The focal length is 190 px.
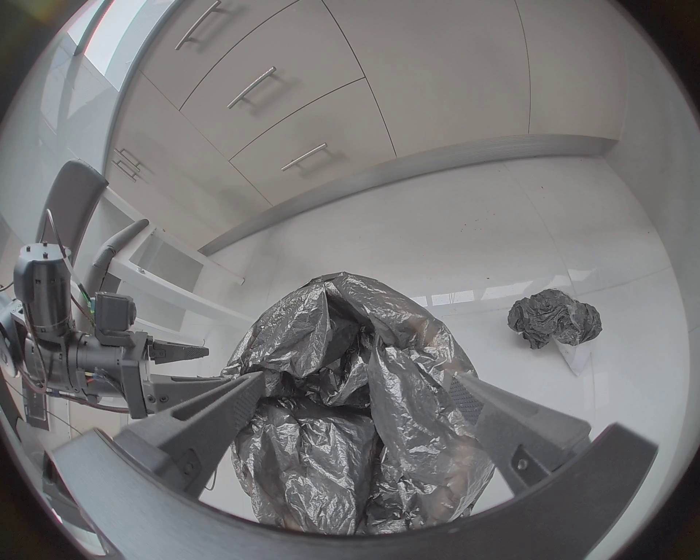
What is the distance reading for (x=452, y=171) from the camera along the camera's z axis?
1.622 feet

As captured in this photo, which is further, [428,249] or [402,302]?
[428,249]

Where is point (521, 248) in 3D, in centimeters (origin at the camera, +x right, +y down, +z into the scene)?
(37.4, -7.0, 32.1)

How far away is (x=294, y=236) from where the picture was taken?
683 millimetres

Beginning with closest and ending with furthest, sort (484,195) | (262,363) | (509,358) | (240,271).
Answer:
(262,363)
(509,358)
(484,195)
(240,271)

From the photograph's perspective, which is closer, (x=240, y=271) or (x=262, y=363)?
(x=262, y=363)

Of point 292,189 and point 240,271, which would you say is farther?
point 240,271

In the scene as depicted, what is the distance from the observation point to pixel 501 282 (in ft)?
1.045

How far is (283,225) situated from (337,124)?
0.479 m

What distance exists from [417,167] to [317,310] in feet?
1.856

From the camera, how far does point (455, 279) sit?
0.367 m

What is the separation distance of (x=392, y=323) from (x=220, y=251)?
120.9 centimetres

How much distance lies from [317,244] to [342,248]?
0.102 metres

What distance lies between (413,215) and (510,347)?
0.389 meters

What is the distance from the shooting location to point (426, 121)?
0.350 metres

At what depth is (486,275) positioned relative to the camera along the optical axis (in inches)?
13.36

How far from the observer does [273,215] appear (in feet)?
2.458

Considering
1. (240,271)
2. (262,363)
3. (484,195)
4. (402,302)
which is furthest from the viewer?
(240,271)

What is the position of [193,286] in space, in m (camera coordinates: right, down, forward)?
(-0.975, 0.034, 0.955)

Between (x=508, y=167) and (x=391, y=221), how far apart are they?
41.7 cm

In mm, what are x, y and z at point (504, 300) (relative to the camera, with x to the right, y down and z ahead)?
(300, 38, 302)

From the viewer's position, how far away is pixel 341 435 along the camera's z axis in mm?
134

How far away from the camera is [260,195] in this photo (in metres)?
0.595
